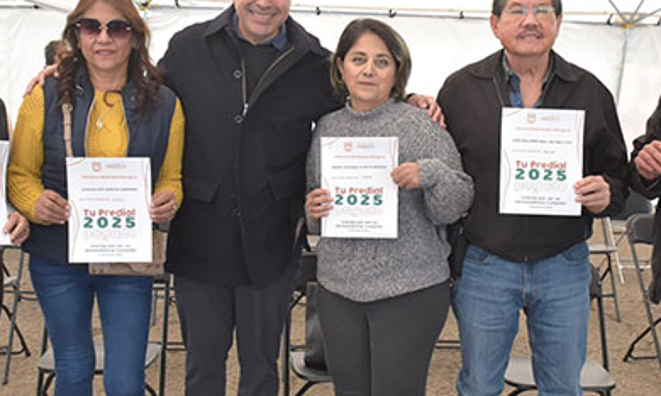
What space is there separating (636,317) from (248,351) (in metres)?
4.68

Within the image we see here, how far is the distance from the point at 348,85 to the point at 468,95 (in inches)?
17.5

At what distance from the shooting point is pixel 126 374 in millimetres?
2902

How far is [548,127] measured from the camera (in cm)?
263

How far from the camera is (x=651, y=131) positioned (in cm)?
297

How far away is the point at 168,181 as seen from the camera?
2831 millimetres

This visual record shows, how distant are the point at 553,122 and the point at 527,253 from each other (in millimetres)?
464

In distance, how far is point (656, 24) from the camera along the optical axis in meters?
11.0

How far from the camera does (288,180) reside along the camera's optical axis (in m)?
2.95

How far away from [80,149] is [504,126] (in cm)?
148

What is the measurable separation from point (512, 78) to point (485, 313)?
868mm

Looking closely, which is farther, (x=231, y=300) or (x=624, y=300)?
(x=624, y=300)

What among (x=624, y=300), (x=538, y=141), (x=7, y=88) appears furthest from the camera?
(x=7, y=88)

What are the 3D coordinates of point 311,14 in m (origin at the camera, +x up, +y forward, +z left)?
(2.60, 11.09, 0.27)

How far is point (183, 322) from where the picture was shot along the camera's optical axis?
3.06 metres

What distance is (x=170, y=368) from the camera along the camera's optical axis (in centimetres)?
517

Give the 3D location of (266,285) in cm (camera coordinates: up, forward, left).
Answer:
(-34, 299, 25)

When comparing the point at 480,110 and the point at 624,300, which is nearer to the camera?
the point at 480,110

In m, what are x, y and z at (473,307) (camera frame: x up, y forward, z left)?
(-0.40, 2.82, -0.53)

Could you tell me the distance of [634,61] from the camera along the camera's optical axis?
1107 centimetres

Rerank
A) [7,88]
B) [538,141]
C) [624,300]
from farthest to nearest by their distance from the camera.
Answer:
[7,88]
[624,300]
[538,141]

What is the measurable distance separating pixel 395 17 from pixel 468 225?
8.92 metres

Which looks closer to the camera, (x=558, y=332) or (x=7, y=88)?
(x=558, y=332)
